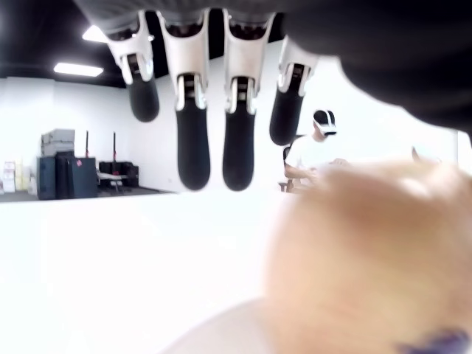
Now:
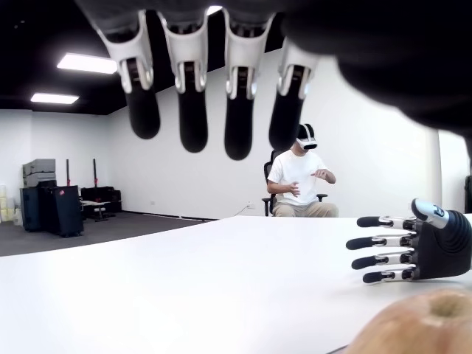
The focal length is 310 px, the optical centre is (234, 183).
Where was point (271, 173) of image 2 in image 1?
[289, 157]
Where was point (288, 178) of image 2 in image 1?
[306, 164]
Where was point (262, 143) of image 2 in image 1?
hidden
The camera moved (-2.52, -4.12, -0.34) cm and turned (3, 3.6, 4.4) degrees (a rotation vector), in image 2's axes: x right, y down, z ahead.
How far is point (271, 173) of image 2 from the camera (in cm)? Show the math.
Same point in image 1: (289, 157)
Lens distortion: small
Corrected for the turn = (289, 157) rotated by (-3, -3.6, -4.4) degrees = (267, 170)
Shift in x = 267 - 271 = -4 px, too small to triangulate
Depth ≈ 272.7 cm
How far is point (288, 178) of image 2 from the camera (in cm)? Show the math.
Same point in image 1: (306, 164)
Lens distortion: small
Corrected for the turn = (306, 164) rotated by (-3, -3.6, -4.4) degrees = (285, 176)
Shift in x = 285 - 288 = -3 px, too small to triangulate
Depth ≈ 261.3 cm
